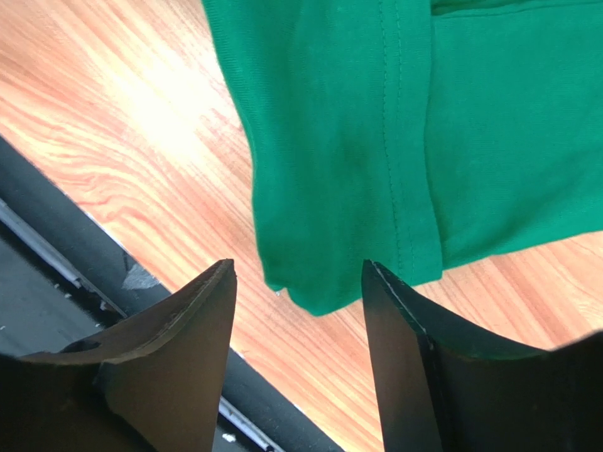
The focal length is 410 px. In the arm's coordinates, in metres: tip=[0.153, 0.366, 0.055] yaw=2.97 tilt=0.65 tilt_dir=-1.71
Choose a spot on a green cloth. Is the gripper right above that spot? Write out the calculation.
Green cloth: pixel (475, 129)
Spot straight below the gripper: (300, 242)
Error right in the image ≈ 0.075 m
Error up in the image ≈ 0.049 m
Image right, in the arm's axes = (cos(yaw), sin(yaw)) = (cos(2.97), sin(2.97)) = (-0.985, 0.171)
Image up, in the arm's axes = (-sin(yaw), cos(yaw)) = (-0.171, -0.985)
Move = error right × image right + error up × image up = 0.075 × (-0.985, 0.171) + 0.049 × (-0.171, -0.985) = (-0.082, -0.035) m
Target = tip + move = (0.153, 0.366) + (-0.082, -0.035) = (0.071, 0.331) m
Distance to move = √((-0.082)² + (-0.035)²) = 0.089 m
Lined up (within 0.02 m)? 0.089 ≥ 0.02, so no
